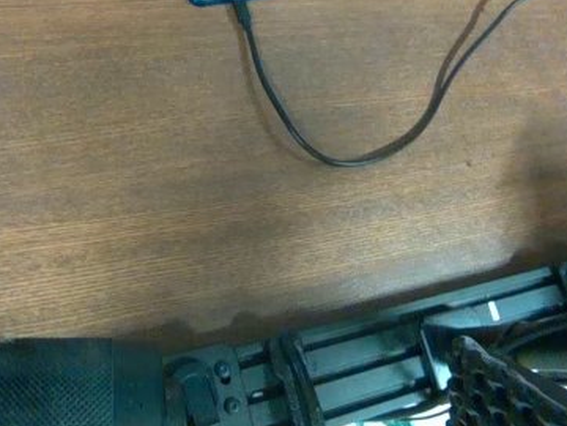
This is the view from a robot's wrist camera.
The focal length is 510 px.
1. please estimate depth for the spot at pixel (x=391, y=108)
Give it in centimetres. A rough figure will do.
42
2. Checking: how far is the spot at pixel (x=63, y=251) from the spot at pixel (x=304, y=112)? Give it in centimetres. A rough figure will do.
20
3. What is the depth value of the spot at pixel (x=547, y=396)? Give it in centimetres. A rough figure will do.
8
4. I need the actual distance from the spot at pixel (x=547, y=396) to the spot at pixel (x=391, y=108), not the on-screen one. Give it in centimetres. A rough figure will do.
36
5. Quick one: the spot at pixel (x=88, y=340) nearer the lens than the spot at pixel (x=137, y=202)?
Yes
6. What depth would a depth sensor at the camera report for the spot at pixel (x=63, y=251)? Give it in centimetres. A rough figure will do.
30
